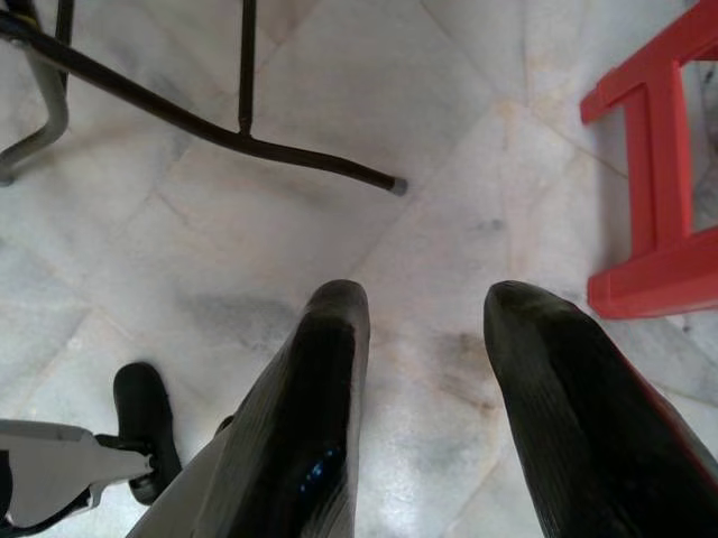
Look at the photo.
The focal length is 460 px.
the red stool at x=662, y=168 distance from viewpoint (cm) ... 52
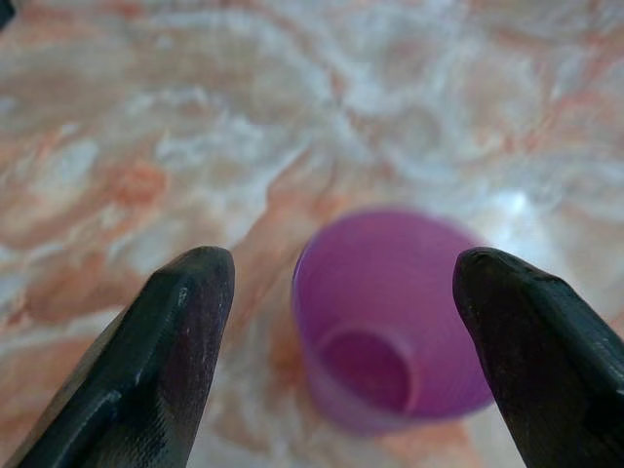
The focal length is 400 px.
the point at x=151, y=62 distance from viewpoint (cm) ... 36
